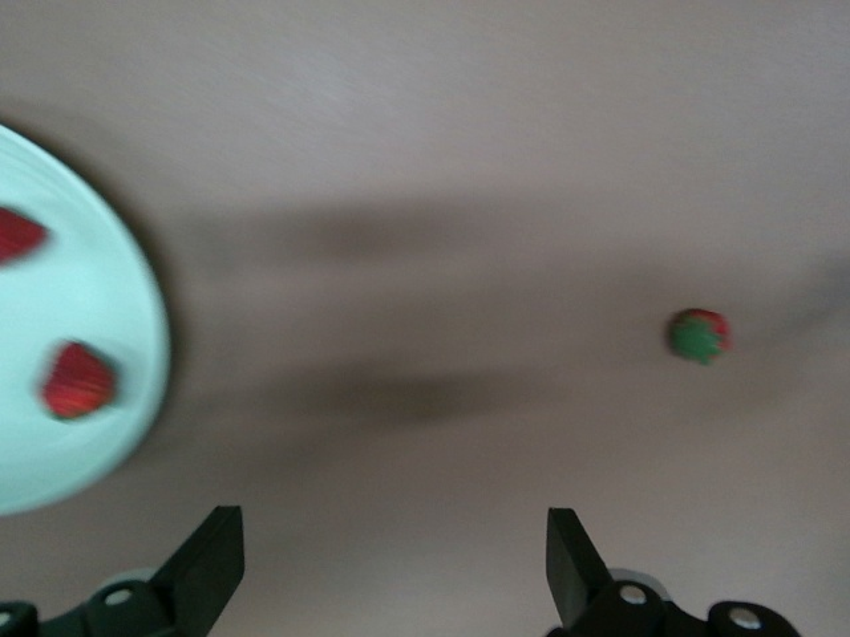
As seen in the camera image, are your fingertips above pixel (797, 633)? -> Yes.
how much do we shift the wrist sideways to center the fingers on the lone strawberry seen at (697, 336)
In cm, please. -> 16.9cm to the right.
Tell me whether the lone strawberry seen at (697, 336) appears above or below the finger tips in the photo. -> Above.
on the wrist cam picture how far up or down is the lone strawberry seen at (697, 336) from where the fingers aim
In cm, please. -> 4.3cm up.
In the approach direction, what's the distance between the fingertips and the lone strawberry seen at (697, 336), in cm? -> 14.4cm.
